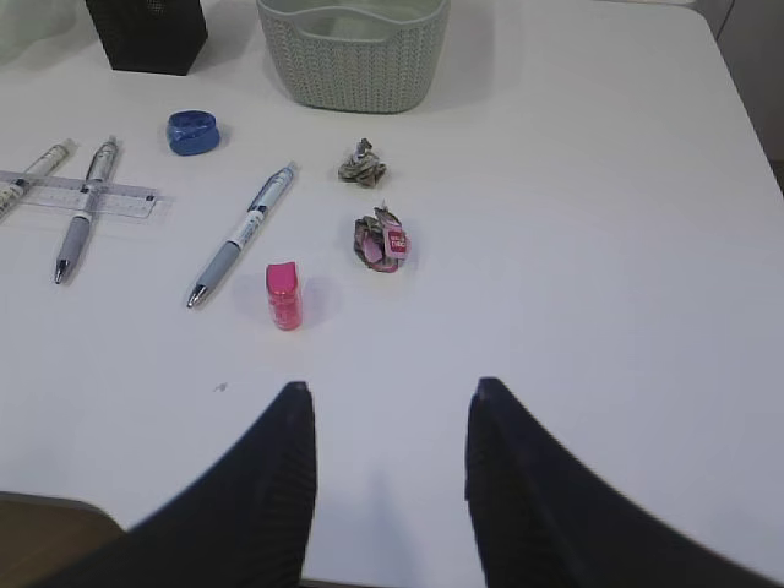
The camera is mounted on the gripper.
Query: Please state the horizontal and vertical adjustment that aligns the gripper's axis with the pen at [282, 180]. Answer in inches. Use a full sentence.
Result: The alignment correction needed for the pen at [282, 180] in the gripper's frame is 3 in to the left and 2 in down.
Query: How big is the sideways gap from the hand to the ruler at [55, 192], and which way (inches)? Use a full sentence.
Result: With respect to the gripper tips, the lateral displacement of the ruler at [55, 192] is 9 in to the left.
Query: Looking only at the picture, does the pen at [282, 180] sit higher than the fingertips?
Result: Yes.
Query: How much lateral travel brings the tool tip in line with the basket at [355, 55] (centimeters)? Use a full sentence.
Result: The off-center distance of the basket at [355, 55] from the gripper centerline is 2 cm to the left.
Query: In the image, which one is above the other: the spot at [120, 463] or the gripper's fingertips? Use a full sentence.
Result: The gripper's fingertips appear above the spot at [120, 463] in the image.
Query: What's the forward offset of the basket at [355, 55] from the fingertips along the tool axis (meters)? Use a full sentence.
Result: Moving straight along its axis, the tool tip reaches the level of the basket at [355, 55] after 0.40 m.
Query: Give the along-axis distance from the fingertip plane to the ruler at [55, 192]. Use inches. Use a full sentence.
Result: In the gripper's forward direction, the gap from the tips to the ruler at [55, 192] measures 13 in.
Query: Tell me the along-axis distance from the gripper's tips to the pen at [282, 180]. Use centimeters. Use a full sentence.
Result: In the pointing direction, the distance still to close between the jaws and the pen at [282, 180] is 35 cm.
